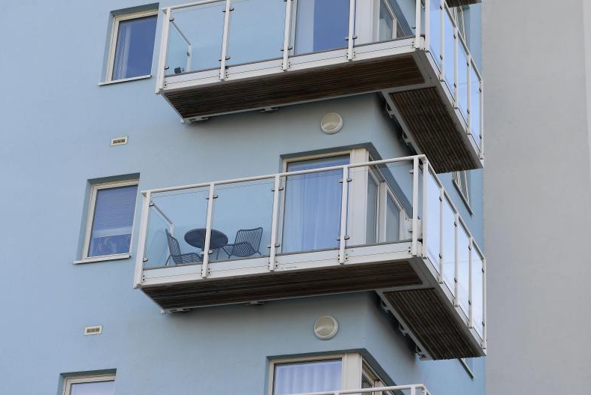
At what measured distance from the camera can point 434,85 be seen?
17.0 m

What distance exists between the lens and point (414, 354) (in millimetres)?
17421

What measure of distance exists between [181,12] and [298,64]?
2058 mm

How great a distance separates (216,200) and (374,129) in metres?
2.19

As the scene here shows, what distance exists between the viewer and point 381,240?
51.0ft

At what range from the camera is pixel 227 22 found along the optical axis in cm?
1744

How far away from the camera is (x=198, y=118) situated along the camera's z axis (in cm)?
1794

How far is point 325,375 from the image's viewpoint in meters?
15.8

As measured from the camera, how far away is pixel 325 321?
1599 cm

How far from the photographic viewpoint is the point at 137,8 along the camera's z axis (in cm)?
1952

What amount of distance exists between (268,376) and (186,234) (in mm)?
1983

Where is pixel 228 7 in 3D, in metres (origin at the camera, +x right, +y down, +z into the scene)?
(-0.87, -2.46, 17.49)

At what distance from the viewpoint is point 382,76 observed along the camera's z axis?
16.8m

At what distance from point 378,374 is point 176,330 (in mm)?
2598

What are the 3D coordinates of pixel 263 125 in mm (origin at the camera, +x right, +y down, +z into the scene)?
(-413, -934, 17578)

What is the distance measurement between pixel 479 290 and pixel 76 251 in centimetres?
534

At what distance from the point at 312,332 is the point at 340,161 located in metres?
2.28

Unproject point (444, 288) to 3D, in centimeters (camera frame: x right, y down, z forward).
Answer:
(178, 108, 1612)
